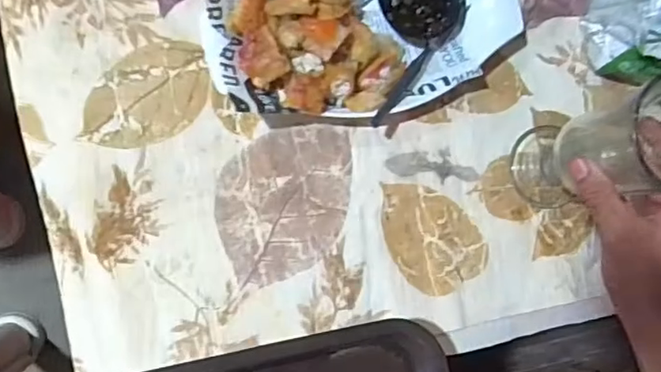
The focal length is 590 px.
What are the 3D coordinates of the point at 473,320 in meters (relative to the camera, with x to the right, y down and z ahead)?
(0.115, 0.109, 0.468)

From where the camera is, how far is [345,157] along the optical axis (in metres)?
0.454

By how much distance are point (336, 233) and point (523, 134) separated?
0.178 m

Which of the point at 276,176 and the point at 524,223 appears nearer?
the point at 276,176

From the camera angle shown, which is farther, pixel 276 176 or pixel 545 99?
pixel 545 99

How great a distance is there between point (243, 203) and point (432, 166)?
152mm

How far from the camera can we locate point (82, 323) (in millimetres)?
415

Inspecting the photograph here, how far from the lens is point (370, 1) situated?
45.9cm

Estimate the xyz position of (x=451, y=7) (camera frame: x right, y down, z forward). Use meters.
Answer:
(0.091, -0.134, 0.461)

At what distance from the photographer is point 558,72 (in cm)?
49.9

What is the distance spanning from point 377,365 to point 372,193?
130mm

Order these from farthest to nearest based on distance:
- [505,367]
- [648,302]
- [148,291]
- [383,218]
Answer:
[505,367]
[383,218]
[148,291]
[648,302]

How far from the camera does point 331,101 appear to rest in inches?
17.32

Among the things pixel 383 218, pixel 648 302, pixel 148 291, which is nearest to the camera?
pixel 648 302

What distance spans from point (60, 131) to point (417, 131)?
26.3 cm

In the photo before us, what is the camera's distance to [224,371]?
336 mm

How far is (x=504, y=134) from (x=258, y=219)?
0.694 feet

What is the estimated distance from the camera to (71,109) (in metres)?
0.411

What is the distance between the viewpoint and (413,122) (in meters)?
0.471

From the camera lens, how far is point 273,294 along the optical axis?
0.432 metres

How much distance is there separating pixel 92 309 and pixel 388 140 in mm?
253

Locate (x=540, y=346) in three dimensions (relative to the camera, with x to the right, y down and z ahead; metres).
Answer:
(0.304, 0.233, 0.837)

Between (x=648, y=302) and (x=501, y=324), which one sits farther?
(x=501, y=324)
